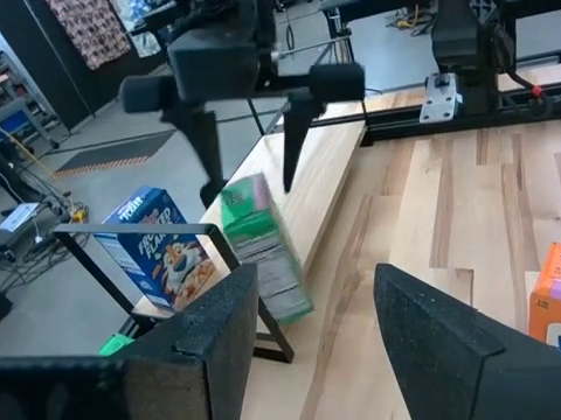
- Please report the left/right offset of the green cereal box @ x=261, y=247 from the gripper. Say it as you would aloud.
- Left: three centimetres
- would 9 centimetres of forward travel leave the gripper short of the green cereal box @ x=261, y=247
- Yes
